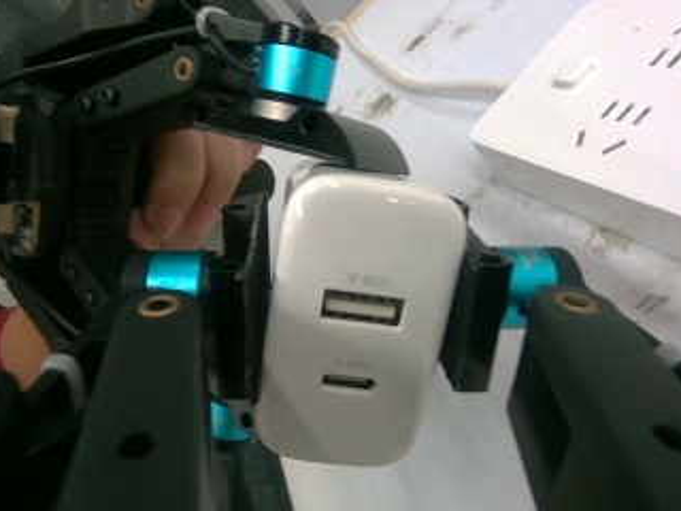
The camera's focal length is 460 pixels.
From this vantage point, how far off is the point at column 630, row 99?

175 millimetres.

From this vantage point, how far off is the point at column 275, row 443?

97 millimetres.

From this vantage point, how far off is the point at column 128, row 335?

67 millimetres.

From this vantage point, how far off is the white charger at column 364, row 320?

89 millimetres.

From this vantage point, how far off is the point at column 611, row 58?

191 millimetres.

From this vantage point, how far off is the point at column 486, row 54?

298 millimetres.

